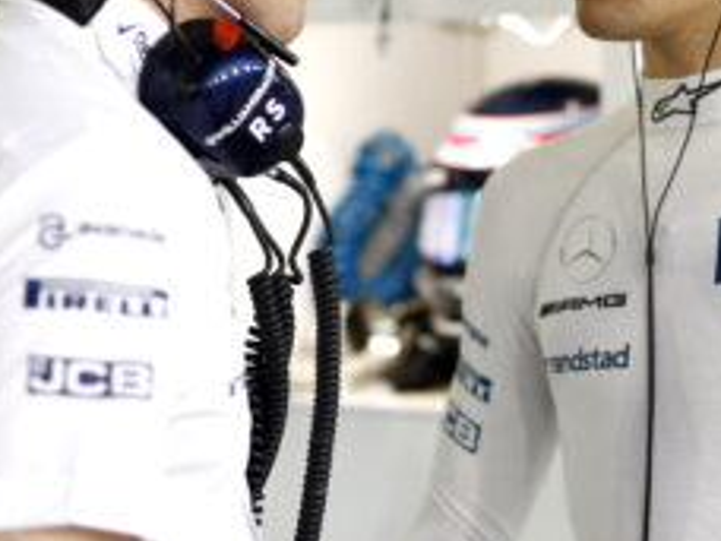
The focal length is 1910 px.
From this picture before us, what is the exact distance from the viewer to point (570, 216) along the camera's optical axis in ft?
5.87

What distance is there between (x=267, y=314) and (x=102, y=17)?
443mm

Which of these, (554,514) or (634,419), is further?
(554,514)

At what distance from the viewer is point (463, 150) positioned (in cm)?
283

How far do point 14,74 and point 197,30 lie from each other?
0.47ft

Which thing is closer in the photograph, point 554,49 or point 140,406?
point 140,406

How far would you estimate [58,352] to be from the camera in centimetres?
103

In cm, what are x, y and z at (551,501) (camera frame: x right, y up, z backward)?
(24, -30, -244)

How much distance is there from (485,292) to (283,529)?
0.97 meters

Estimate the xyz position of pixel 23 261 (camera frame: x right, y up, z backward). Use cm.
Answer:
(-18, 1, -105)

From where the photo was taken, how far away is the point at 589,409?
1701mm

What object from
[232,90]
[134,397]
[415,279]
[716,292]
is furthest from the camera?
[415,279]

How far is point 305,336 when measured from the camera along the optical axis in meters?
3.21

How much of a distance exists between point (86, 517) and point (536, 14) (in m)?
1.58

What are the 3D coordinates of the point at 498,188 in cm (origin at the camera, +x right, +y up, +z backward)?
(14, 8, -190)

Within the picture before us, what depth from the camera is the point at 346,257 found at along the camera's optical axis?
3025mm

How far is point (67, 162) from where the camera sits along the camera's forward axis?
42.2 inches

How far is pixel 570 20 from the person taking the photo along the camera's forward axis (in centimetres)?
260

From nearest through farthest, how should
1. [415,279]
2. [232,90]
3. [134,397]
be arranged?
[134,397], [232,90], [415,279]

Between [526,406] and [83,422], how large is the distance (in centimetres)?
86

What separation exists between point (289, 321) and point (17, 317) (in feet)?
1.89

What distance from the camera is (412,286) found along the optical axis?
2.99 m

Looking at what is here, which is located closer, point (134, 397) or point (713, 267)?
point (134, 397)
